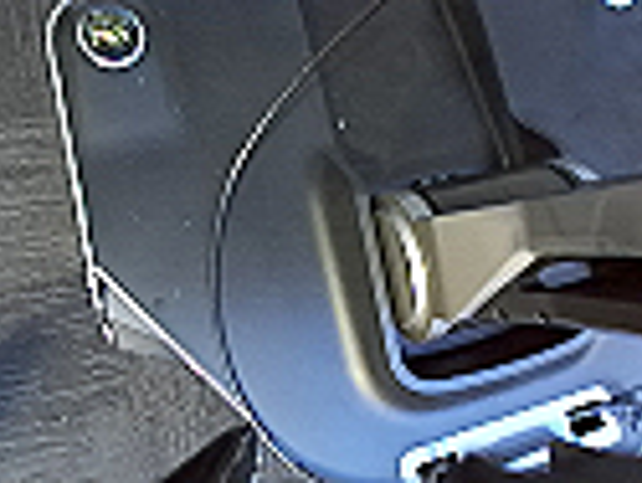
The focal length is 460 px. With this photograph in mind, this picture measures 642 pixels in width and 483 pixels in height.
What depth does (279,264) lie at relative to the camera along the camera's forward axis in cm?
38.9

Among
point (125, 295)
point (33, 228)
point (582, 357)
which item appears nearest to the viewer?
point (125, 295)

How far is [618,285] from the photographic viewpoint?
24.8 cm

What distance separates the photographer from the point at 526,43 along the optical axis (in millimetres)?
490

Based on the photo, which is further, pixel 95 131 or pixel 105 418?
pixel 105 418

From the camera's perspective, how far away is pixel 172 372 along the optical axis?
2.392ft

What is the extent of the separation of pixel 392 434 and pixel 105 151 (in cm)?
33.6

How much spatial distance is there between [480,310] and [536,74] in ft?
1.022

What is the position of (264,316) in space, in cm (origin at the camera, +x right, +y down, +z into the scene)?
(-4.7, 6.2, 38.0)

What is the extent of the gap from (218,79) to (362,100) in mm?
146

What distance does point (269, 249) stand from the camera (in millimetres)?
390

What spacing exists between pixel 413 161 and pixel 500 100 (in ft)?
0.370

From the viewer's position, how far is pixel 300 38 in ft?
1.421

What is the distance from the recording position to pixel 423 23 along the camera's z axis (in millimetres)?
513

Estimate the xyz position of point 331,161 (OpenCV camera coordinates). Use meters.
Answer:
(0.009, -0.071, 0.415)

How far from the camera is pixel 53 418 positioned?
662mm

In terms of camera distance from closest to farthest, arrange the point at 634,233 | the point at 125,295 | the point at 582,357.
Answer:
the point at 634,233 → the point at 125,295 → the point at 582,357

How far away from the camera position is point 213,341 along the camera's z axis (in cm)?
37.0

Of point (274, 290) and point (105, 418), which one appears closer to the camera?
point (274, 290)

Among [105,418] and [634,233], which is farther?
[105,418]

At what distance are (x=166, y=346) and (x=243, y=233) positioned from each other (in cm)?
11.2

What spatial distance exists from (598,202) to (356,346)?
0.224 meters

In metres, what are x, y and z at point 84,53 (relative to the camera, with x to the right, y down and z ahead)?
(-0.195, -0.155, 0.380)
